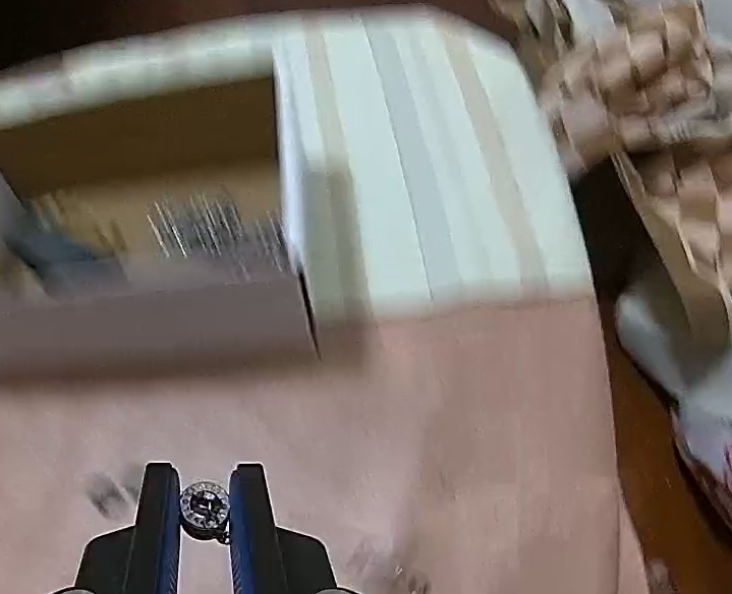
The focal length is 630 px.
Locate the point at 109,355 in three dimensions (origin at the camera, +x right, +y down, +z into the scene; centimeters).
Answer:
(-11.6, 2.7, 26.8)

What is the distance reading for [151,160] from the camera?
324mm

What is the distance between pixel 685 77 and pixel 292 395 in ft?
1.98

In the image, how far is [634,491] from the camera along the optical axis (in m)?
0.66

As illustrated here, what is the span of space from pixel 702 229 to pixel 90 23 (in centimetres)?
129.0

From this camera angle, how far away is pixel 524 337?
0.914 ft

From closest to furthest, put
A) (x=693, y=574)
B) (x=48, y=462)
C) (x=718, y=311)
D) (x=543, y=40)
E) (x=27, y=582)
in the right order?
(x=27, y=582), (x=48, y=462), (x=718, y=311), (x=693, y=574), (x=543, y=40)

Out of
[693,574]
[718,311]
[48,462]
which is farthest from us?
[693,574]

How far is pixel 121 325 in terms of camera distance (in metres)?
0.25

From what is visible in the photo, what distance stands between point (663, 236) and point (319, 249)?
0.41 m

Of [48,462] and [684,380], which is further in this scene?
[684,380]

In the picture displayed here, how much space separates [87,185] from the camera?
1.088ft

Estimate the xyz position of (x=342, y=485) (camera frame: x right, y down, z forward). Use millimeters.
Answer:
(-8, 76, 246)

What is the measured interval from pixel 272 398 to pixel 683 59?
0.62 m

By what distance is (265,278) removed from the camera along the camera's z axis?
22.7 cm

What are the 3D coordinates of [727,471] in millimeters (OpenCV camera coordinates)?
(380, 165, 546)

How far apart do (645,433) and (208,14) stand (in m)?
1.13

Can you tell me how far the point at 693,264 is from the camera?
1.810 feet

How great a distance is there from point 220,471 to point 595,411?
0.537 feet

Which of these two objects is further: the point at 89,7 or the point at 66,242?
the point at 89,7

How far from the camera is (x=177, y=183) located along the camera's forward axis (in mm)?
335

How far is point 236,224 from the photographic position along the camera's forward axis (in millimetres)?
316
